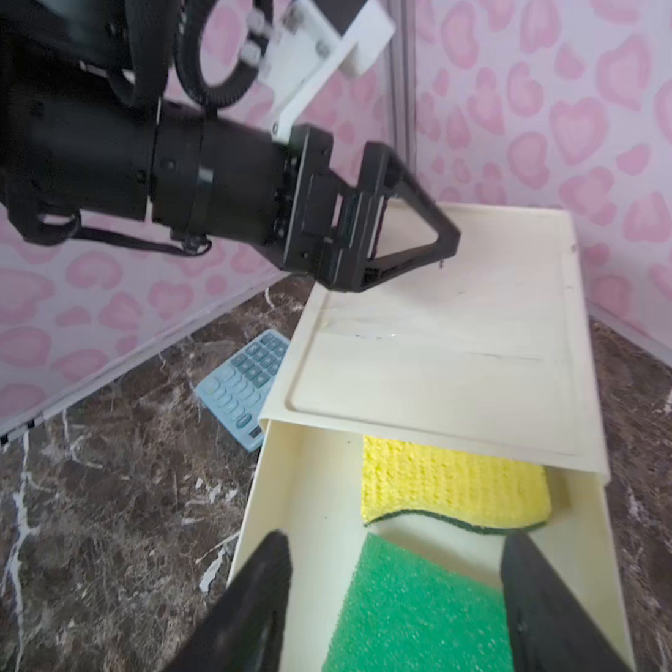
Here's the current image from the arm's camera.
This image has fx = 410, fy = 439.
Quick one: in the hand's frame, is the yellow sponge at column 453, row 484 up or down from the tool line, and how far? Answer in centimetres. 10.4 down
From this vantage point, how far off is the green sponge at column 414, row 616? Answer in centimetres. 21.2
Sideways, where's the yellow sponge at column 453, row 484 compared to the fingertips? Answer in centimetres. 3.4 to the right
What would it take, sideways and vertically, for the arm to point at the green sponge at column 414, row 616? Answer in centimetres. 1.0 to the right and 13.5 down
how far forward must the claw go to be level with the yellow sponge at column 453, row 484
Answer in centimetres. 11.5
